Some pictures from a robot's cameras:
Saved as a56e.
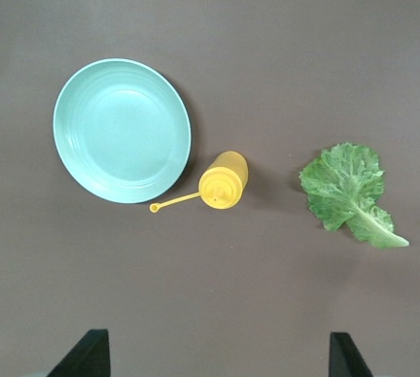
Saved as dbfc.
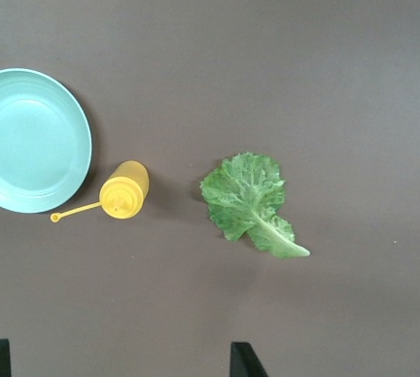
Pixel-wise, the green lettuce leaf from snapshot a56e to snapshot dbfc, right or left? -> Left
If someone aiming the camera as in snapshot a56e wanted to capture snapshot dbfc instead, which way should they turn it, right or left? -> Right
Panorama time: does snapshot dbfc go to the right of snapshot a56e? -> Yes
